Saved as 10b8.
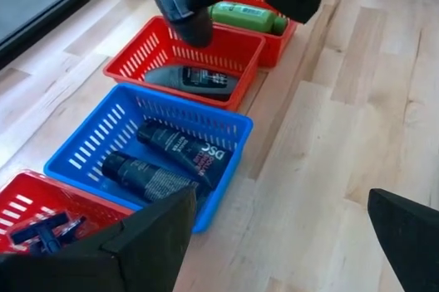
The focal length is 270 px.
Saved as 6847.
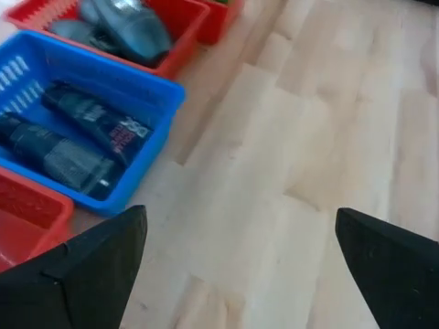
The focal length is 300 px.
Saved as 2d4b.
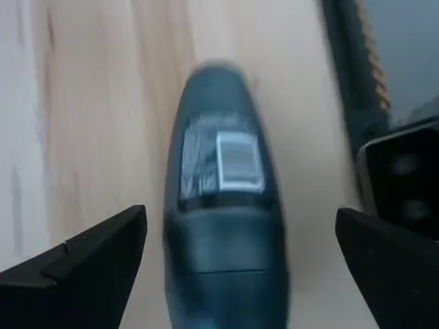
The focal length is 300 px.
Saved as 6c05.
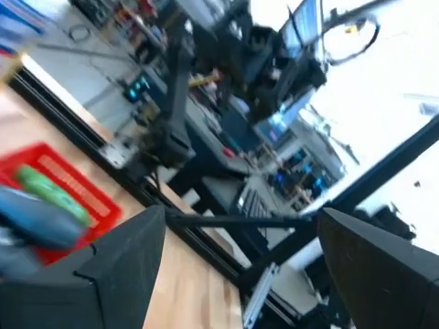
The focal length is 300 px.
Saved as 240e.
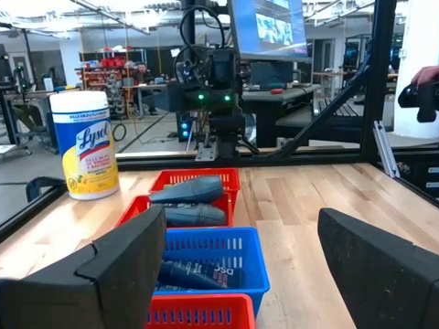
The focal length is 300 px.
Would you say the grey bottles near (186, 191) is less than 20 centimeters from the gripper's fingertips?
No
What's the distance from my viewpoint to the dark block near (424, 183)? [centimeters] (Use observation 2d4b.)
Its depth is about 10.9 centimeters.
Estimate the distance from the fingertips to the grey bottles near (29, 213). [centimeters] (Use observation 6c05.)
Distance is 29.5 centimeters.
